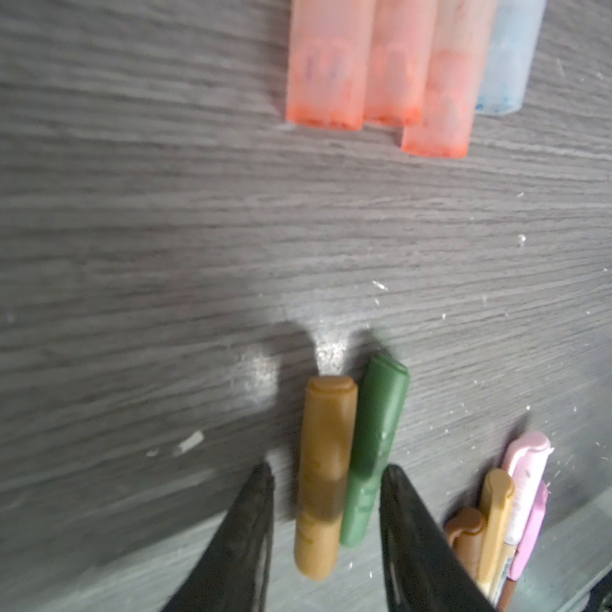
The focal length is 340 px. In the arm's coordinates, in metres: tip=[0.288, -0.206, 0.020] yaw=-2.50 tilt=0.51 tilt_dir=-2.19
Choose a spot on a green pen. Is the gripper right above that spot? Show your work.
Green pen: at (385, 379)
Going straight down, the gripper lands at: (321, 489)
Error right in the picture ≈ 0.021 m
Error up in the picture ≈ 0.027 m
Picture right, in the arm's axes = (cos(yaw), sin(yaw)) = (cos(-2.50), sin(-2.50)) = (-0.801, -0.598)
Picture up, in the arm's axes = (-sin(yaw), cos(yaw)) = (0.598, -0.801)
Move = error right × picture right + error up × picture up = 0.021 × (-0.801, -0.598) + 0.027 × (0.598, -0.801) = (-0.001, -0.034) m
Goal = tip + move = (0.288, -0.206) + (-0.001, -0.034) = (0.287, -0.240) m
Distance to move = √((-0.001)² + (-0.034)²) = 0.034 m
Lined up (within 0.02 m)? 0.034 ≥ 0.02, so no
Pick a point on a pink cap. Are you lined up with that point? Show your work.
Pink cap: at (528, 542)
Going straight down, the gripper lands at: (321, 489)
Error right in the picture ≈ 0.119 m
Error up in the picture ≈ -0.091 m
Picture right, in the arm's axes = (cos(yaw), sin(yaw)) = (cos(-2.50), sin(-2.50)) = (-0.801, -0.598)
Picture up, in the arm's axes = (-sin(yaw), cos(yaw)) = (0.598, -0.801)
Move = error right × picture right + error up × picture up = 0.119 × (-0.801, -0.598) + (-0.091) × (0.598, -0.801) = (-0.150, 0.002) m
Goal = tip + move = (0.288, -0.206) + (-0.150, 0.002) = (0.138, -0.204) m
Distance to move = √((-0.150)² + 0.002²) = 0.150 m
Lined up (within 0.02 m)? 0.150 ≥ 0.02, so no
